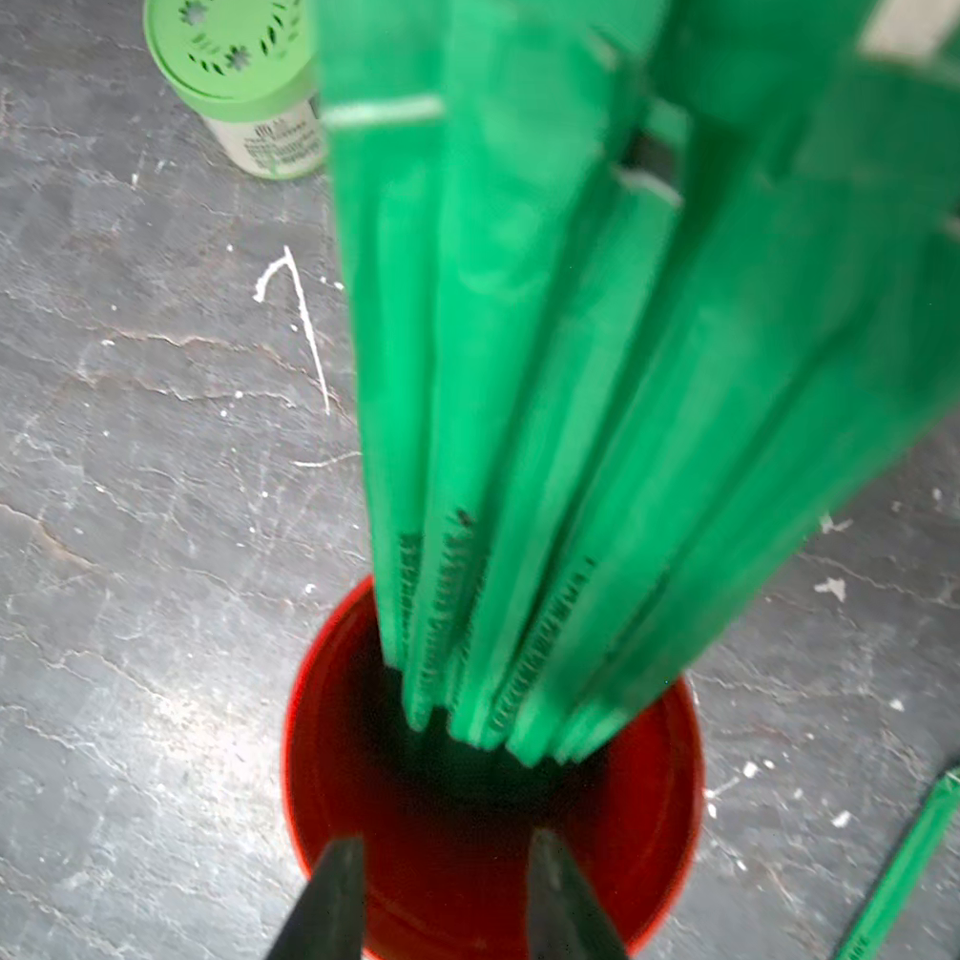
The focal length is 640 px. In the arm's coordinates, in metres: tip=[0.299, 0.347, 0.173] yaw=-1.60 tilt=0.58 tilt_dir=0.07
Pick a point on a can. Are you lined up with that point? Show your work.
Can: pixel (667, 822)
Going straight down, the gripper lands at: (481, 690)
Error right in the picture ~ 0.045 m
Error up in the picture ~ -0.012 m
Picture right, in the arm's axes = (cos(yaw), sin(yaw)) = (cos(-1.60), sin(-1.60)) = (-0.029, -1.000)
Picture up, in the arm's axes = (-sin(yaw), cos(yaw)) = (1.000, -0.029)
Move = error right * picture right + error up * picture up = 0.045 * (-0.029, -1.000) + (-0.012) * (1.000, -0.029) = (-0.013, -0.045) m
Target = tip + move = (0.299, 0.347) + (-0.013, -0.045) = (0.286, 0.302) m
Length of the move = sqrt((-0.013)**2 + (-0.045)**2) = 0.047 m
Lined up (within 0.02 m)? 0.047 >= 0.02, so no
